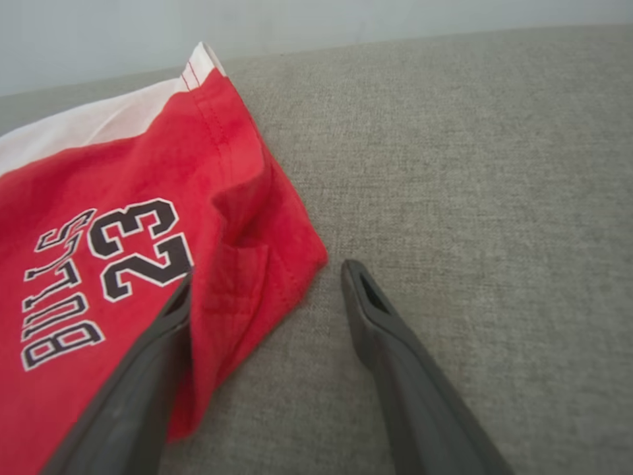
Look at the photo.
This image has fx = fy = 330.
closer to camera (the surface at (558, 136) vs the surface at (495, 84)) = the surface at (558, 136)
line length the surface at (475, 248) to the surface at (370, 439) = 7 centimeters
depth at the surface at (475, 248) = 11 centimeters
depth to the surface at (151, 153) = 14 centimeters
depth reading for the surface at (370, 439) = 8 centimeters
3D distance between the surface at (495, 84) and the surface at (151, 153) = 17 centimeters
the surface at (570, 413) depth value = 8 centimeters
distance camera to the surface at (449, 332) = 9 centimeters
